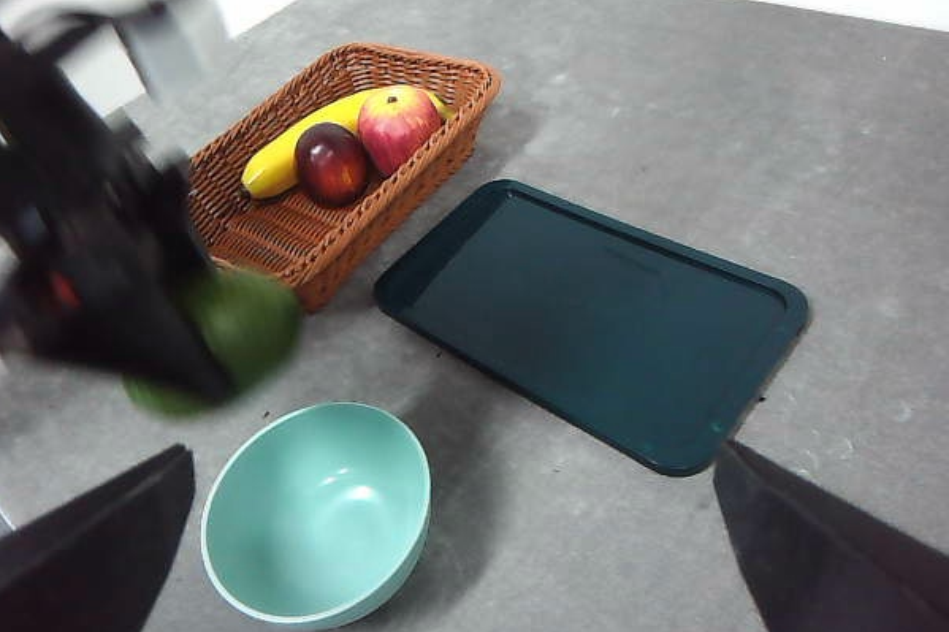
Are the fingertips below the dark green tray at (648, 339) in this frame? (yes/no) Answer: Yes.
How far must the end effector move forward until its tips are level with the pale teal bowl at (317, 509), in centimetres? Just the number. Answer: 23.3
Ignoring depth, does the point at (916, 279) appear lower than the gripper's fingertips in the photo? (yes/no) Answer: No.
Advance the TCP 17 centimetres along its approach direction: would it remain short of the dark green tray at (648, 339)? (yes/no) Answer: Yes.
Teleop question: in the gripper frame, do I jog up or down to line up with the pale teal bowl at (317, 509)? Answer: down
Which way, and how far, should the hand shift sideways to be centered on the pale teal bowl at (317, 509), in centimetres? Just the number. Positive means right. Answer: -7.9
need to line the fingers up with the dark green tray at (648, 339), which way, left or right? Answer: right
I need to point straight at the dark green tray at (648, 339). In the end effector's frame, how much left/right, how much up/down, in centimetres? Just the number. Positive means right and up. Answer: [12.5, -12.2]
